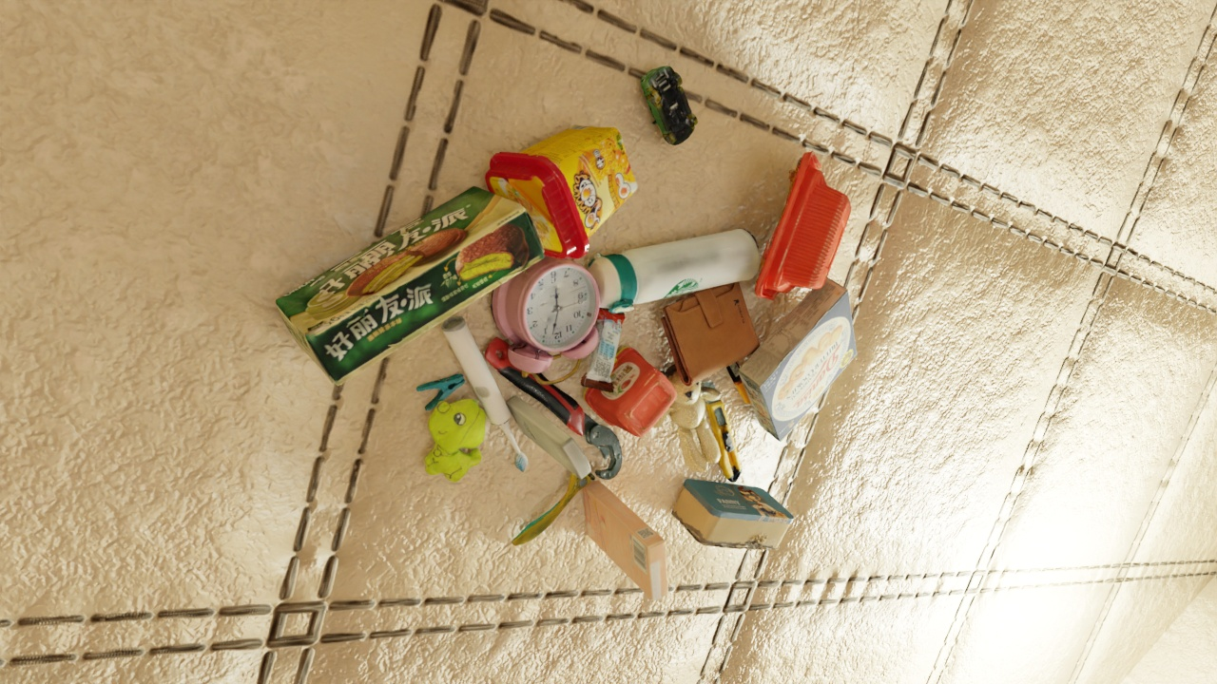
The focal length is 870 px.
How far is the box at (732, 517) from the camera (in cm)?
124.3
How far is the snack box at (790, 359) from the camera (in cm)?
121.1
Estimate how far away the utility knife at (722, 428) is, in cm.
123.0
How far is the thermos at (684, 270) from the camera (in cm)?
104.8
